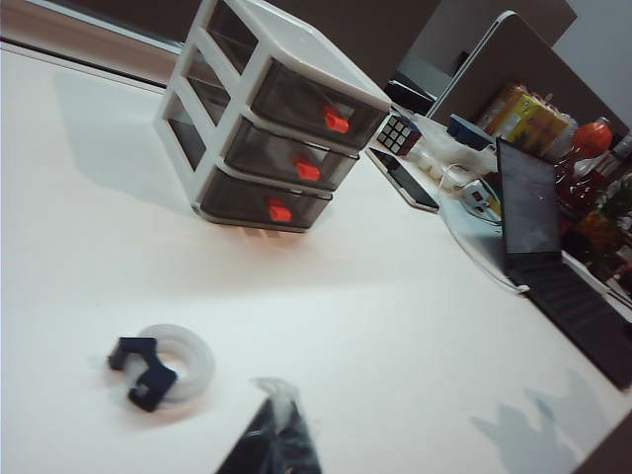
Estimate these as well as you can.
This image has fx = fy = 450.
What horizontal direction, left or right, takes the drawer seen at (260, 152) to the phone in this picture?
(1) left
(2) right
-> (2)
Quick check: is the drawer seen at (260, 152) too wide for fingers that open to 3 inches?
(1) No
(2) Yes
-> (1)
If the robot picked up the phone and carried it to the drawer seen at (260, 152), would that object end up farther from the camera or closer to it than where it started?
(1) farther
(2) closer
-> (2)
